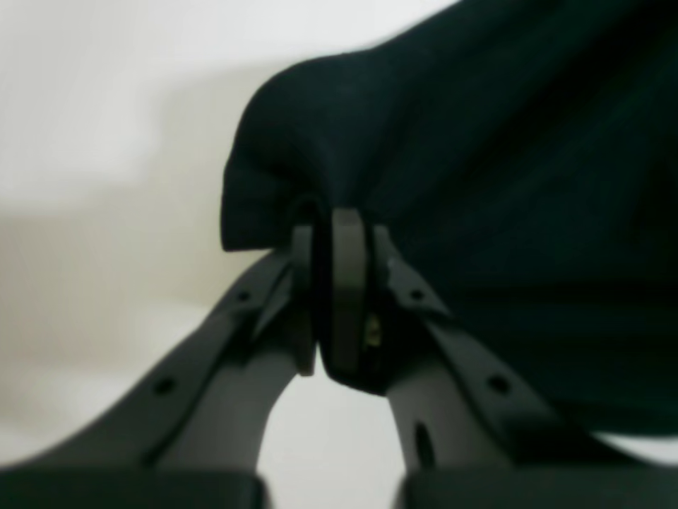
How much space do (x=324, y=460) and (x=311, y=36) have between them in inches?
6.78

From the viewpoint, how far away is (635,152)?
0.145m

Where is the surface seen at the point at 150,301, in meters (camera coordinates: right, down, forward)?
(-0.080, 0.020, 0.162)

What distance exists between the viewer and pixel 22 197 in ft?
0.543

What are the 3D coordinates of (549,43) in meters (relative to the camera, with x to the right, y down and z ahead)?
(0.076, -0.076, 0.139)

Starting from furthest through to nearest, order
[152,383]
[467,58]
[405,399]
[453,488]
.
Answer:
[467,58], [405,399], [152,383], [453,488]

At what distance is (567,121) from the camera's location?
144 mm

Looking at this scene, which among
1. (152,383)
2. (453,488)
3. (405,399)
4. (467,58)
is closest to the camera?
(453,488)

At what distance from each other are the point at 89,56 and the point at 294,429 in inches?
7.06

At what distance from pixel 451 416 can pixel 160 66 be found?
17.0cm

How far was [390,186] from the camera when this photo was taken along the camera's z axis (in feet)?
0.481

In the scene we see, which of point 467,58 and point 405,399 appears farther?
point 467,58

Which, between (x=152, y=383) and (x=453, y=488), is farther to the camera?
(x=152, y=383)

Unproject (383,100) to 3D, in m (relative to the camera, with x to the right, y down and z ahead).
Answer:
(0.016, -0.057, 0.142)

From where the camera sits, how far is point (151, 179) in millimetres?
161

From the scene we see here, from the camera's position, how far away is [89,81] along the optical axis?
0.162m

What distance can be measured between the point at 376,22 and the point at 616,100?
95 millimetres

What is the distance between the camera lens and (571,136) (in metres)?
0.144

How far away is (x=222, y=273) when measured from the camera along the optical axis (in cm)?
16.0

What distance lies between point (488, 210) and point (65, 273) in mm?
179

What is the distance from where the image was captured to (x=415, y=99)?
0.143 meters

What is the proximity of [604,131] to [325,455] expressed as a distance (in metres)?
0.167

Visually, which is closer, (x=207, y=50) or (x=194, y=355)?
(x=194, y=355)
